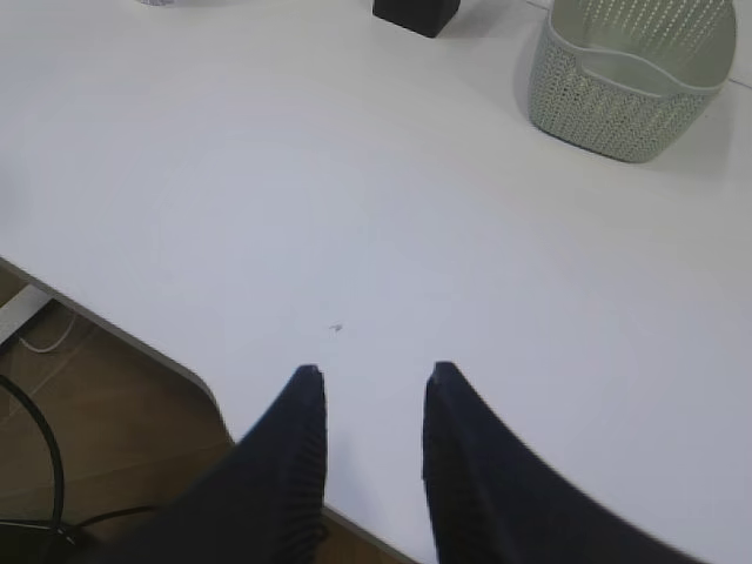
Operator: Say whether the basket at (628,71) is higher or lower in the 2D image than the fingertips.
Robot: higher
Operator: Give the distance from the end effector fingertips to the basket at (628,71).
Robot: approx 16.4 inches
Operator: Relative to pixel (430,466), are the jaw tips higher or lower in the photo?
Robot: higher
